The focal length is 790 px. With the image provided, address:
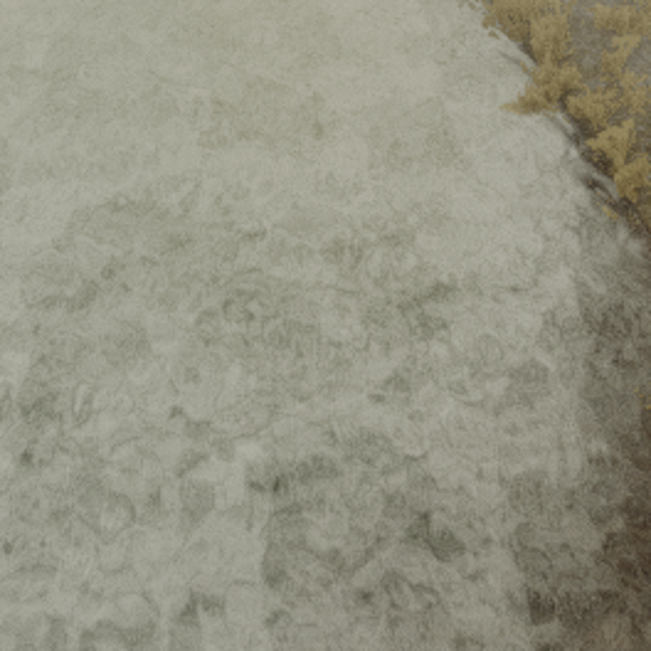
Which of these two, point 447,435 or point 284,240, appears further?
point 284,240

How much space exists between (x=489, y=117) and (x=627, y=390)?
419 cm

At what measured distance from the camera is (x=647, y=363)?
694 cm

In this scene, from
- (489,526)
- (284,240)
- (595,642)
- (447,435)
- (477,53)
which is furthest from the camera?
(477,53)

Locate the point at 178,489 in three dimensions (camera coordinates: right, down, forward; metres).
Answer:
(-1.13, 1.27, 6.32)

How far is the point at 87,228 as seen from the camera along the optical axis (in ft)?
27.2

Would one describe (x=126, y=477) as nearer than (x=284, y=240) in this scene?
Yes

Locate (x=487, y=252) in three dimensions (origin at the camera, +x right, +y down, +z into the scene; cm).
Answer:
(167, -76, 800)

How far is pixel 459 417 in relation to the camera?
669 centimetres

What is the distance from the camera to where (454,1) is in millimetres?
11180

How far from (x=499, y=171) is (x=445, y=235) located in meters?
1.25

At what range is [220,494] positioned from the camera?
628cm

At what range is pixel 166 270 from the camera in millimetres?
7914

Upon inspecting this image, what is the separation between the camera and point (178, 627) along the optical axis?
563 cm

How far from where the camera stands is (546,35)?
9.64 meters

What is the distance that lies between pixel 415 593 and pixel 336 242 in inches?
146

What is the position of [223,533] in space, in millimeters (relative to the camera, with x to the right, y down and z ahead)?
(-755, 1550, 6069)

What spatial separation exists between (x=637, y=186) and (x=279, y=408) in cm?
459

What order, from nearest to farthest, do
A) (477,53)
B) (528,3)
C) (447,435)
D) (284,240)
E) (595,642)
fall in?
(595,642), (447,435), (284,240), (528,3), (477,53)

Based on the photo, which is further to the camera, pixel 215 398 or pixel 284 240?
pixel 284 240

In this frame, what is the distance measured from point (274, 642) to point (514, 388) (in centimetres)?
289

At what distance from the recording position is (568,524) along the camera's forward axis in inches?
237

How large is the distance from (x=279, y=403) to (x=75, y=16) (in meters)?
7.35
